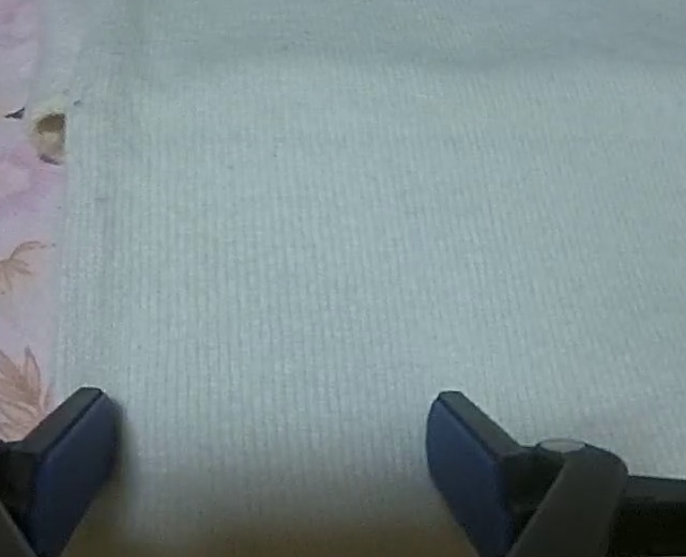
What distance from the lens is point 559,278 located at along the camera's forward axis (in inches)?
7.25

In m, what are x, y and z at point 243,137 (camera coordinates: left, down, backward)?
(0.026, -0.037, -0.204)

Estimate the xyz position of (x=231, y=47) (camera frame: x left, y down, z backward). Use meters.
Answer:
(0.033, -0.068, -0.228)

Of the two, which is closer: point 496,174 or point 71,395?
point 71,395

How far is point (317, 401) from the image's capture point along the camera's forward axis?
15.9cm

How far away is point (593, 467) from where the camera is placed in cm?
10.4

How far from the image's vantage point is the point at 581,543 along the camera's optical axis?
8.3 centimetres

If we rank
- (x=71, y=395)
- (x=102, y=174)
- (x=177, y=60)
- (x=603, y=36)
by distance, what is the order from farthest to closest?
(x=603, y=36), (x=177, y=60), (x=102, y=174), (x=71, y=395)

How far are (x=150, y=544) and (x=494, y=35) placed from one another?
18.4cm

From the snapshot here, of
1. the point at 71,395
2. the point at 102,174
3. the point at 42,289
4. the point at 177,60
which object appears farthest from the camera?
the point at 177,60

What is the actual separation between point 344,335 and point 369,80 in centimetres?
8.7

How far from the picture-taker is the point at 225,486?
0.147 meters

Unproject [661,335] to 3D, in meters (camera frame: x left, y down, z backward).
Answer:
(-0.075, 0.014, -0.176)

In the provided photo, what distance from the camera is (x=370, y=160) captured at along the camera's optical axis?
20.3 centimetres

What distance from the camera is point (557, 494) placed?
9.5 centimetres

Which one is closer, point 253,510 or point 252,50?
point 253,510

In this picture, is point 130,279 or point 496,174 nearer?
point 130,279

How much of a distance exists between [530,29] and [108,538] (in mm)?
199

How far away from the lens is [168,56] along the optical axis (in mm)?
224

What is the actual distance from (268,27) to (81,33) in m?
0.058

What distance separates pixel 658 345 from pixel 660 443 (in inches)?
1.06

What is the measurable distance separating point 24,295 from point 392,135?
0.338 feet

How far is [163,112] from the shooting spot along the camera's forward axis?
208mm
